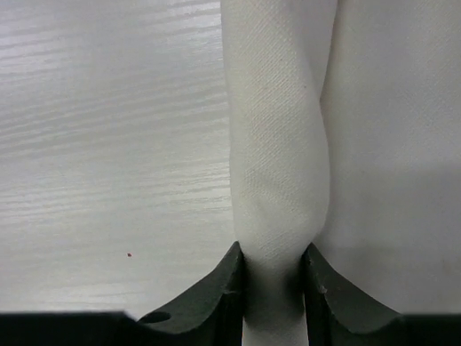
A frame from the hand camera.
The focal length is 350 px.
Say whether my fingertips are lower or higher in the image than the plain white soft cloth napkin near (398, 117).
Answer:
lower
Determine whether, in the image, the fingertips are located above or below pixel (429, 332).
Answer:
above
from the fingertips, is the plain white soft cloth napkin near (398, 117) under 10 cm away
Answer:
yes
